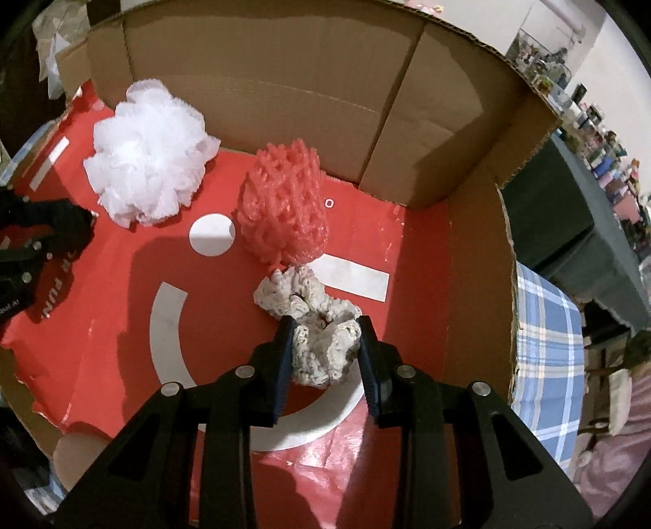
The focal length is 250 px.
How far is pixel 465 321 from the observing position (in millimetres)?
109

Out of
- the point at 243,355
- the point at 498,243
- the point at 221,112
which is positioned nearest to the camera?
the point at 498,243

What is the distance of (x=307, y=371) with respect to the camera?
101 millimetres

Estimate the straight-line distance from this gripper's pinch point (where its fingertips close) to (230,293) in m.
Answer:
0.059

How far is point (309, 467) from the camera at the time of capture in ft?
0.340

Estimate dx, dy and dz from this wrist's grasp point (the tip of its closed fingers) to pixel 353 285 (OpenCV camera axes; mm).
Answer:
(18, -20, 28)

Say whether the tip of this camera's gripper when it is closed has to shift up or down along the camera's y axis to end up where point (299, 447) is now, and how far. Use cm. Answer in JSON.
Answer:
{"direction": "down", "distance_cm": 6.6}

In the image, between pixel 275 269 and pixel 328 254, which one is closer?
pixel 275 269

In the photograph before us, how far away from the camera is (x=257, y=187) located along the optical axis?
124 millimetres

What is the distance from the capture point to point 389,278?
0.537 ft

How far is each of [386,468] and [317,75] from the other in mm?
231

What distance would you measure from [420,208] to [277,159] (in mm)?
117

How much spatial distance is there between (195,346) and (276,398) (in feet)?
0.255

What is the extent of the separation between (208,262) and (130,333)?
0.069 meters

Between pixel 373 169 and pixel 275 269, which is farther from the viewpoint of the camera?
pixel 373 169

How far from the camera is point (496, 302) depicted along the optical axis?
92 mm

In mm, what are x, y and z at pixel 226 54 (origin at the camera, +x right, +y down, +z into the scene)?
(-61, -129, 110)

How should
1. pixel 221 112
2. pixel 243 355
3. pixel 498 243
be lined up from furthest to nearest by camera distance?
1. pixel 221 112
2. pixel 243 355
3. pixel 498 243

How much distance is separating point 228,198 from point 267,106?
0.230 feet

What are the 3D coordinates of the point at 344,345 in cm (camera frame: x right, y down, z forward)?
(0.8, 3.5, 9.9)

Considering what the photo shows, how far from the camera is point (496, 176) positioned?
0.115m

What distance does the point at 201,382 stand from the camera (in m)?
0.114

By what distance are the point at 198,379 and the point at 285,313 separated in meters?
0.063

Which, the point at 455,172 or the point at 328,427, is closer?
the point at 328,427

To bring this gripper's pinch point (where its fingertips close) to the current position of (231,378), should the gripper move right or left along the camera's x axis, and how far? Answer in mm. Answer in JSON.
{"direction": "left", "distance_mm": 31}

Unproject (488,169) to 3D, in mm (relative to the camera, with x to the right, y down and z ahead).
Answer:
(100, -55, 121)

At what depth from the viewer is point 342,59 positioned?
0.105 m
